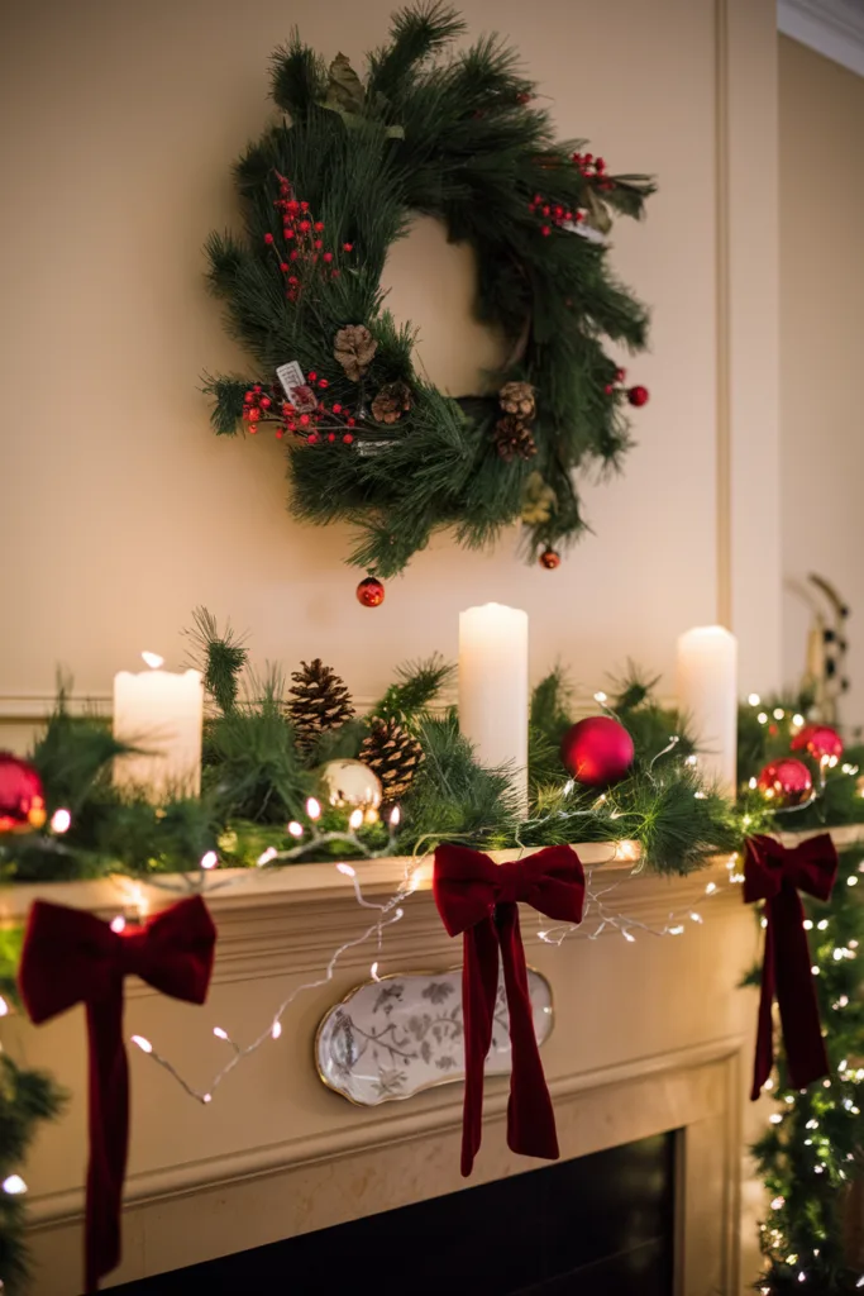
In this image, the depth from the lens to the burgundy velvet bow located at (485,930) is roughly 1.4 meters.
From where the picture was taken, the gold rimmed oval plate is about 1.6 meters away.
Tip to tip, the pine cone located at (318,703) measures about 0.1 meters.
